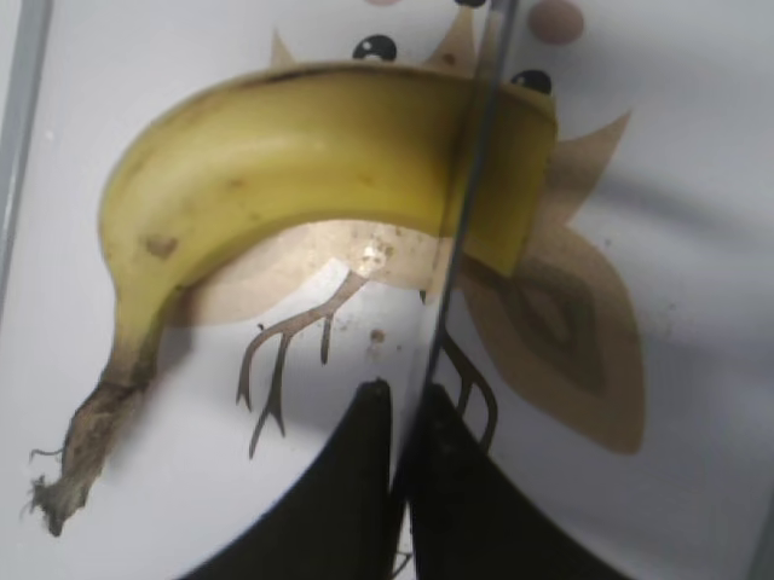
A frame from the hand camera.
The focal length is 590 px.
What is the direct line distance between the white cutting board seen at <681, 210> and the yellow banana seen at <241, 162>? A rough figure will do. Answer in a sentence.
The white cutting board seen at <681, 210> and the yellow banana seen at <241, 162> are 10 centimetres apart.
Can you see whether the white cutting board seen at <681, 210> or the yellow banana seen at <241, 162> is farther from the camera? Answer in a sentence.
Comparing how far the white cutting board seen at <681, 210> and the yellow banana seen at <241, 162> are from the camera, the farther is the white cutting board.
